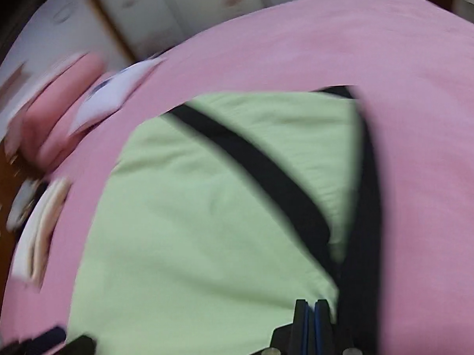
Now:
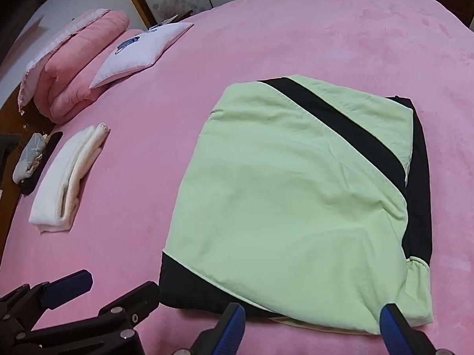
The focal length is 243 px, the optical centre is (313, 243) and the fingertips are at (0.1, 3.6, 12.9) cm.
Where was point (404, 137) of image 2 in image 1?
[336, 153]
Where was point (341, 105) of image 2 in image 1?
[242, 120]
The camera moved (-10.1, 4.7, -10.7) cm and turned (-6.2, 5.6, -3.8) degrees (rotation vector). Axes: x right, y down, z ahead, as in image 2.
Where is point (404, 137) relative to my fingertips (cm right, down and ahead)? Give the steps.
In image 1: (336, 153)
Lens distortion: too large to triangulate
Depth by eye ≈ 24.1 cm
Right of the camera ≈ 10.3 cm
Down from the camera ≈ -11.9 cm
Offset = (right, down, depth) - fingertips = (10.3, -11.9, 24.1) - (0.1, 3.6, 12.9) = (10.2, -15.5, 11.2) cm
Between the fingers? no
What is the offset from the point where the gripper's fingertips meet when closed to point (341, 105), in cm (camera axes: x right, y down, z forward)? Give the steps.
In image 1: (242, 120)
Lens distortion: too large to triangulate
Depth by eye ≈ 26.2 cm
Right of the camera ≈ 3.5 cm
Down from the camera ≈ -17.0 cm
Offset = (right, down, depth) - fingertips = (3.5, -17.0, 26.2) - (0.1, 3.6, 12.9) = (3.4, -20.6, 13.3) cm
Between the fingers? no
